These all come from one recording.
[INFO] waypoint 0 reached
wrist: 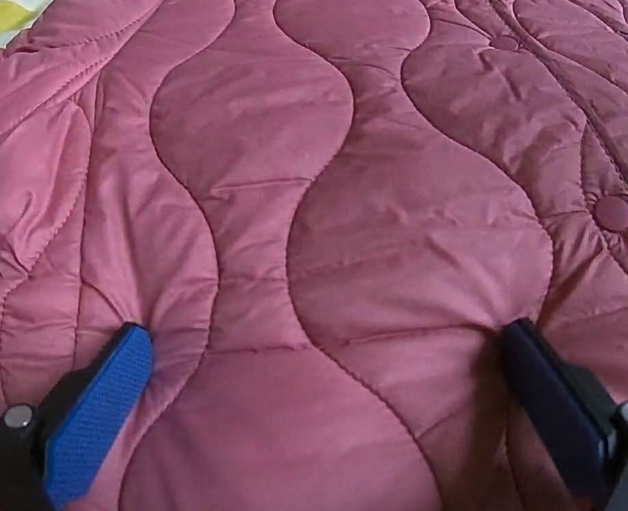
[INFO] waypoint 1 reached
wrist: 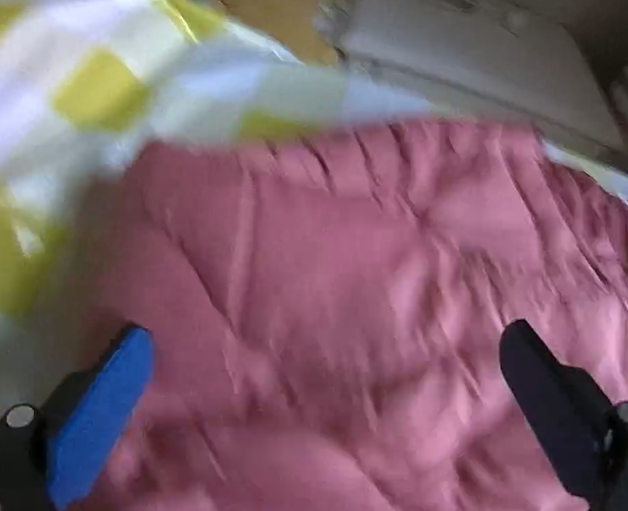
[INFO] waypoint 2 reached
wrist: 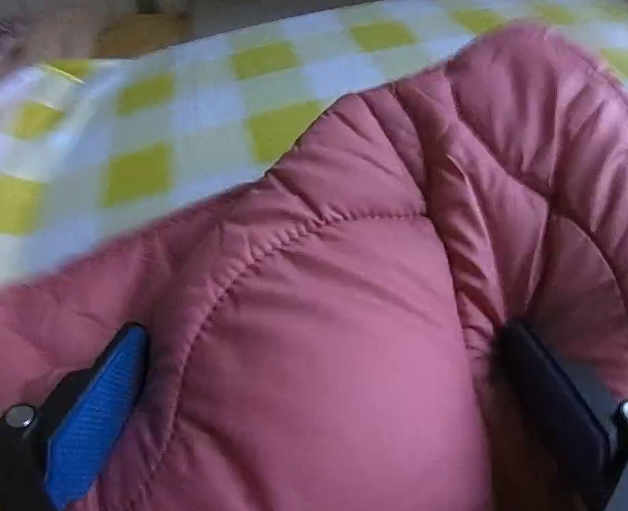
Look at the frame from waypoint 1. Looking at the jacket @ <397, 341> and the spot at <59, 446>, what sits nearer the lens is the spot at <59, 446>.
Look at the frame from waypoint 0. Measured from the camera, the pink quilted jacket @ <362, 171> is 13cm away.
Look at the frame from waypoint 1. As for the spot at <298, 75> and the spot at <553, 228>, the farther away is the spot at <298, 75>.
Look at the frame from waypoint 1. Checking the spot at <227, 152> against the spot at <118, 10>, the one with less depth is the spot at <227, 152>.
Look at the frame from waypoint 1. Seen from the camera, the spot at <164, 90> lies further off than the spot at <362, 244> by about 5cm.
